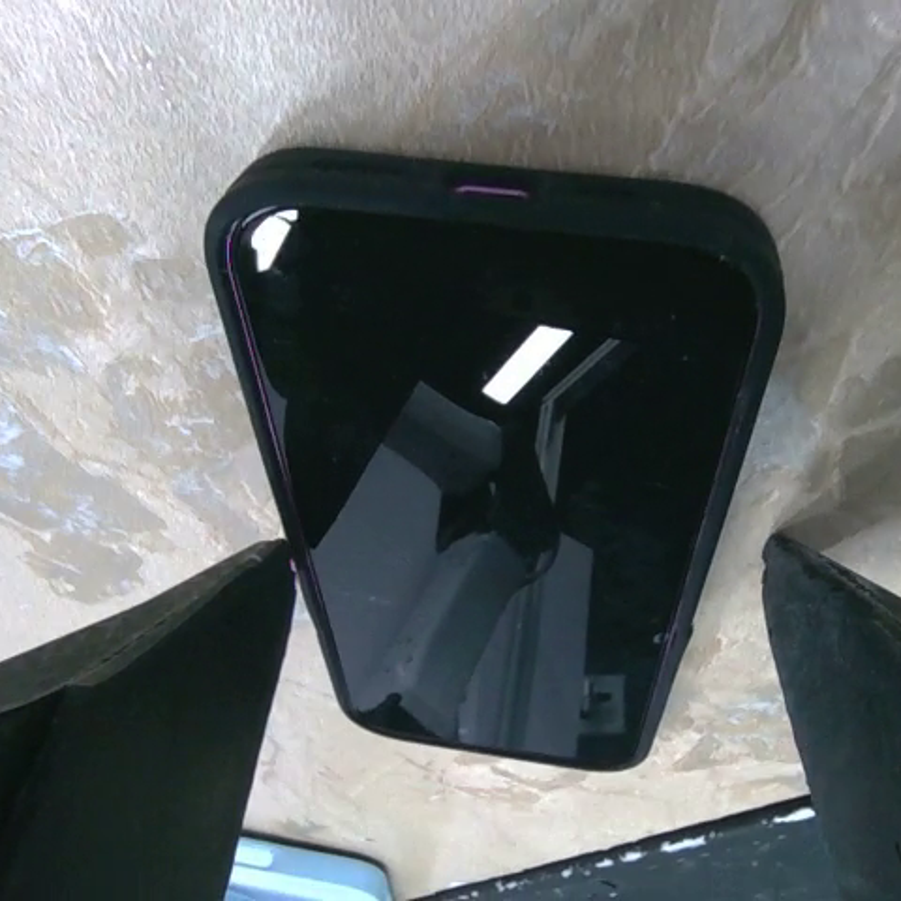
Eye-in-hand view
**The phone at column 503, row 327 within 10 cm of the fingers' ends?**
yes

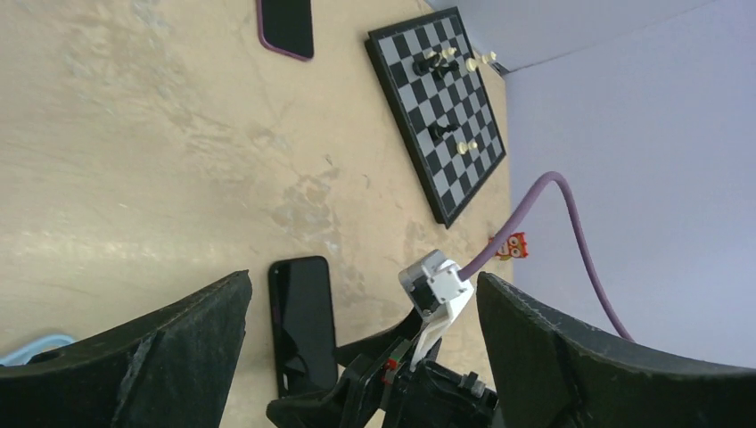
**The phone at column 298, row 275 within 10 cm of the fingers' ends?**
no

